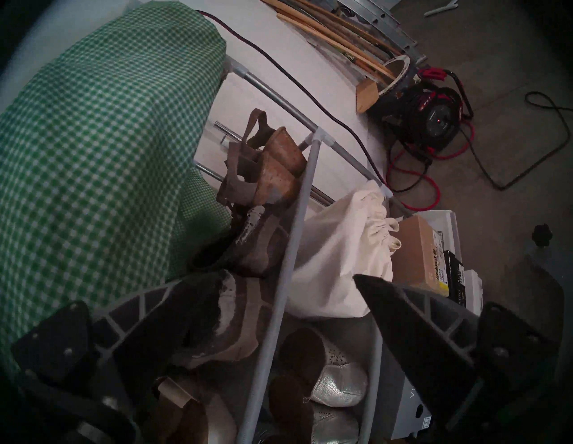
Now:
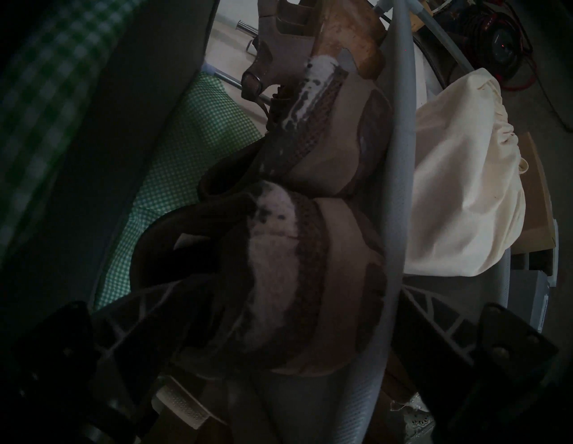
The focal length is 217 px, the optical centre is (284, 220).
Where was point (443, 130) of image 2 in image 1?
[335, 227]
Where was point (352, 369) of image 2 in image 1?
[260, 353]
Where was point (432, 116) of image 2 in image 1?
[338, 212]
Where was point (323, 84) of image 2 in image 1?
[254, 225]
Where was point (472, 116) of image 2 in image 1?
[350, 221]
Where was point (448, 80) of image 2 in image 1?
[389, 153]
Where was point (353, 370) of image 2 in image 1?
[260, 354]
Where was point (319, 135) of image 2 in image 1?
[251, 248]
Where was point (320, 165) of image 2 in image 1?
[252, 260]
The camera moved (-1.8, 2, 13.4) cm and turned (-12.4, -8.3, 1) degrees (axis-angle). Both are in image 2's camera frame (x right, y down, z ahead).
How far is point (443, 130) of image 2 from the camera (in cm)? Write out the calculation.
Same point in image 1: (335, 227)
Lens distortion: too large to triangulate
Depth by eye ≈ 17.6 cm
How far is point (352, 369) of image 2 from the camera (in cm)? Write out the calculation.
Same point in image 1: (260, 353)
Lens distortion: too large to triangulate
Depth by eye ≈ 7.8 cm
